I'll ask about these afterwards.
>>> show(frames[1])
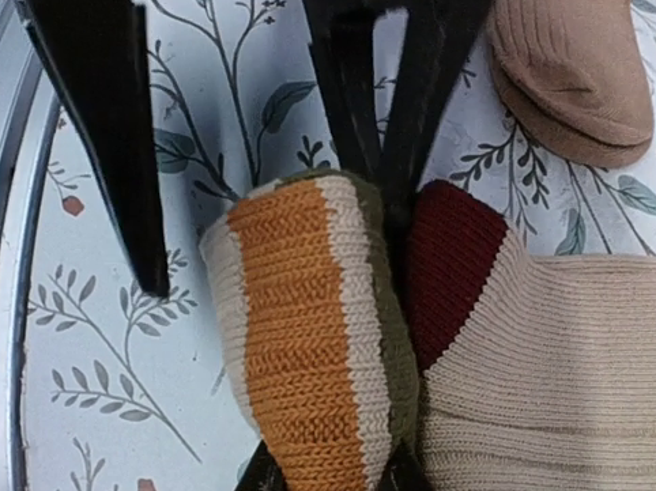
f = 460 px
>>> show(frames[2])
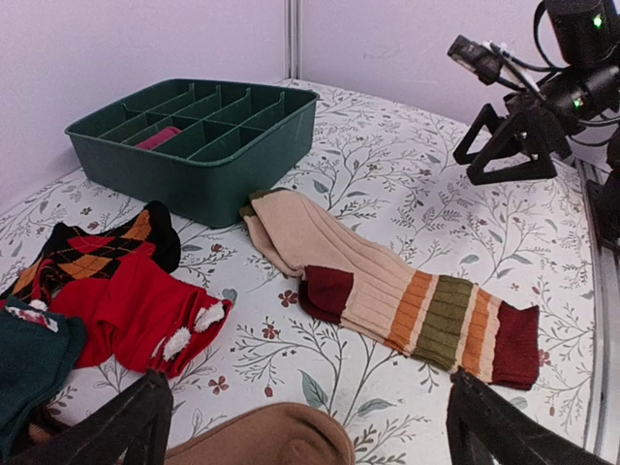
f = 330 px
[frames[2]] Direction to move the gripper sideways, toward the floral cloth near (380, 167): right.
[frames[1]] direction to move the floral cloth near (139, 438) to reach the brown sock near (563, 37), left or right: right
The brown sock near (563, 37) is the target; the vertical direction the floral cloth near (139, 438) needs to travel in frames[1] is up.
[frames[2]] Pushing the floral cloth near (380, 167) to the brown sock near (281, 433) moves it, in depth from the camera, closer
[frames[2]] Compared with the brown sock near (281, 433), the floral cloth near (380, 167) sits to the right in the photo.
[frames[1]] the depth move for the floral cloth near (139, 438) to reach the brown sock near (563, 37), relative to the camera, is farther
